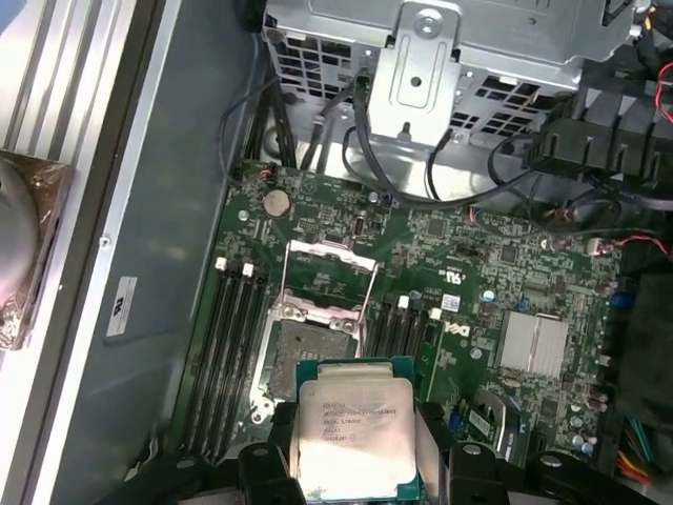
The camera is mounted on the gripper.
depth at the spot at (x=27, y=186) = 13.3 in.
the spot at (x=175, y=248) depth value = 10.1 in.
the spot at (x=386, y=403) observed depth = 6.1 in.
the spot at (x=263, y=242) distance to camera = 12.6 in.
